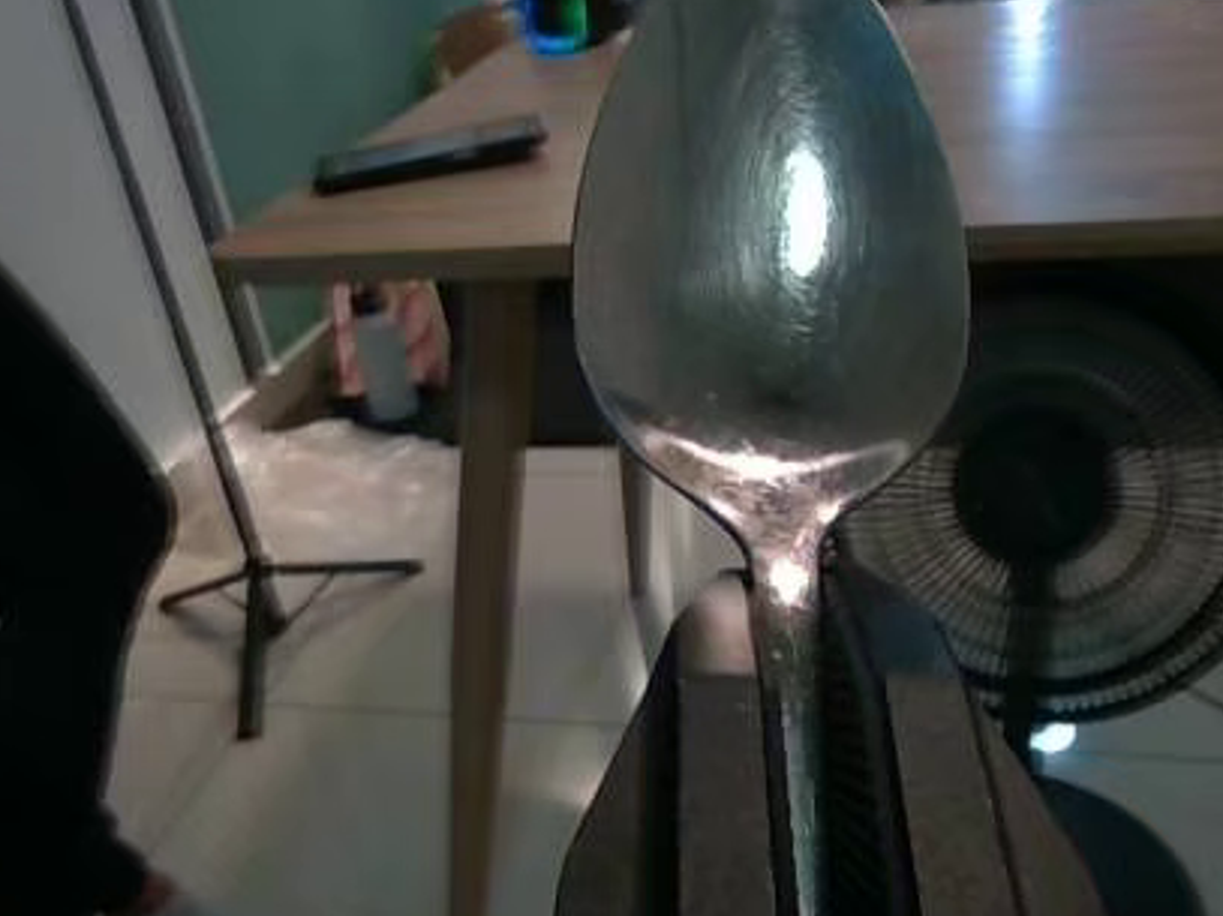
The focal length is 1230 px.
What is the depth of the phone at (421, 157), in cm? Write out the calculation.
Physical size: about 14.5 cm
Endpoints: (318, 178), (545, 133)
Size in the image = sqrt((545 - 318)^2 + (178 - 133)^2) = 231 px
Depth = focal length * physical size / size in the image = 1230 * 14.5 / 231 = 77.2 cm
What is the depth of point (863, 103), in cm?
12.6
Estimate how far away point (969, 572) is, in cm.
82.5
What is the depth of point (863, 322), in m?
0.122
